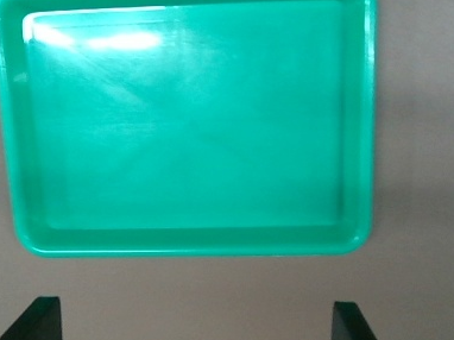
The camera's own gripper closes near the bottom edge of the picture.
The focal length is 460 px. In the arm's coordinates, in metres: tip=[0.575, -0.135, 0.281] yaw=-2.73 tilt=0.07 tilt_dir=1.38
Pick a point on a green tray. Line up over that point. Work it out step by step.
Green tray: at (187, 115)
Where the gripper would land: (226, 176)
Offset right in the picture ≈ -0.037 m
Offset up in the picture ≈ 0.059 m
Picture right, in the arm's axes = (cos(yaw), sin(yaw)) = (cos(-2.73), sin(-2.73)) = (-0.916, -0.400)
Picture up, in the arm's axes = (-sin(yaw), cos(yaw)) = (0.400, -0.916)
Move = offset right * picture right + offset up * picture up = -0.037 * (-0.916, -0.400) + 0.059 * (0.400, -0.916) = (0.057, -0.039) m
New position = tip + move = (0.575, -0.135) + (0.057, -0.039) = (0.632, -0.174) m
Length of the move = sqrt(0.057^2 + (-0.039)^2) = 0.069 m
Lined up before the move (within 0.02 m)? 0.069 >= 0.02, so no
